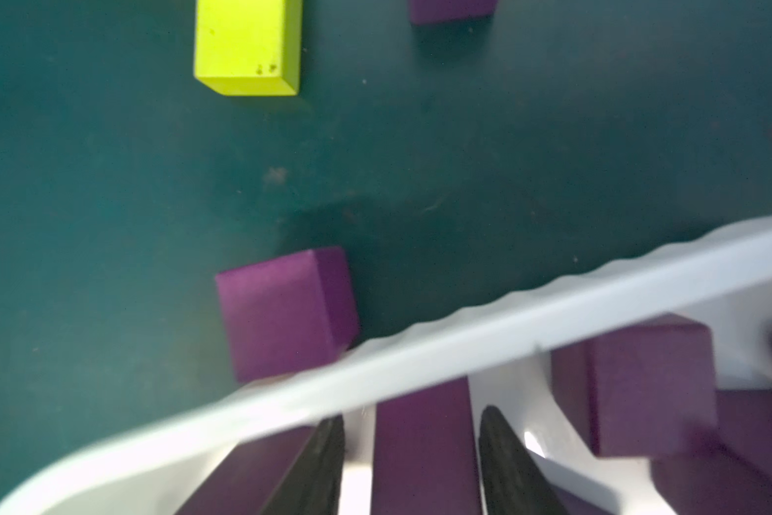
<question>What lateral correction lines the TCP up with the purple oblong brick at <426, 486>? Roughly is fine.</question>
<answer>Right: 5mm.</answer>
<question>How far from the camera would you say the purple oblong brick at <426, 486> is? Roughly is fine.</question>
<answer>79mm.</answer>
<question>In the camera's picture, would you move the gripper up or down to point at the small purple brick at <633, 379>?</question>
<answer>Up.</answer>
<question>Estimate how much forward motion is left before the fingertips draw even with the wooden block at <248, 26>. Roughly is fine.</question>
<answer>64mm.</answer>
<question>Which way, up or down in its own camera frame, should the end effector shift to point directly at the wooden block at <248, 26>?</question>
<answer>Up.</answer>
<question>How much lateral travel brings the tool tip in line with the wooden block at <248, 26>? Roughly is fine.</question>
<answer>Left: 52mm.</answer>
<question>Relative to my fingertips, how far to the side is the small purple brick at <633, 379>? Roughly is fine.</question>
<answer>Right: 56mm.</answer>
